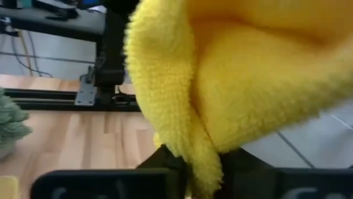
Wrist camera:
Measure how far the yellow towel at (205, 160) is from the gripper's fingertips. Round it. Tell me briefly.
My estimate: 4 cm.
